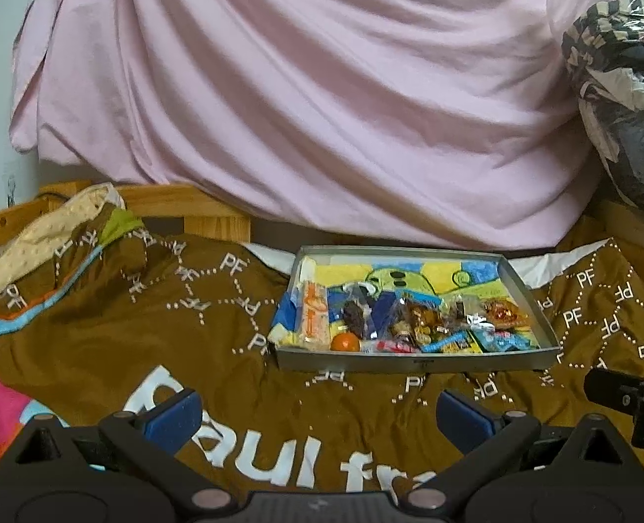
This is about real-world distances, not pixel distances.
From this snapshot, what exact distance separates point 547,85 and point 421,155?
1.118 ft

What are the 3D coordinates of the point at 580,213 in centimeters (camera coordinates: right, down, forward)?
(53.3, -11.6, 62.0)

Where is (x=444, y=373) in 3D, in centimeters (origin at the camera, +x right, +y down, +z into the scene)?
(14.5, 12.9, 39.9)

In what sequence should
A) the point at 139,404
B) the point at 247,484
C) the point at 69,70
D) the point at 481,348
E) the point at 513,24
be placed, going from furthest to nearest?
the point at 513,24 > the point at 69,70 > the point at 481,348 > the point at 139,404 > the point at 247,484

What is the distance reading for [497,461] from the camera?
0.065 metres

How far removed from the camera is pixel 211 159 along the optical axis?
57.3cm

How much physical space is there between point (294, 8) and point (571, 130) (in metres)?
0.587

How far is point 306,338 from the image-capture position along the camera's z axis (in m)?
0.411

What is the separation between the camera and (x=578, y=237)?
618 millimetres

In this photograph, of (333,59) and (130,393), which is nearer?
(130,393)

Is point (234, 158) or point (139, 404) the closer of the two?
point (139, 404)

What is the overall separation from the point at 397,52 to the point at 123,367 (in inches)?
24.83

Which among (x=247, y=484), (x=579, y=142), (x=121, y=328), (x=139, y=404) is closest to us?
(x=247, y=484)

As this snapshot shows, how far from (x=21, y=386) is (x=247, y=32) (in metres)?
0.591

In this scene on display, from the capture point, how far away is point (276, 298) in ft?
1.684

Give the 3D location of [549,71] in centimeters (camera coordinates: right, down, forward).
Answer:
(46.8, -41.4, 58.3)

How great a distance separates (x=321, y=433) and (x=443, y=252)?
39.9 centimetres

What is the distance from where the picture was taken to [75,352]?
11.36 inches

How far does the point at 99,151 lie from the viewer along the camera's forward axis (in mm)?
562

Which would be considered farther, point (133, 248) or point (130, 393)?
point (133, 248)

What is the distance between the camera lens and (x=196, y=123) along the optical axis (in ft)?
1.822

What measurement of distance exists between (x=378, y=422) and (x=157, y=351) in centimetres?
22.9

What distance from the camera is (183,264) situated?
0.491 meters
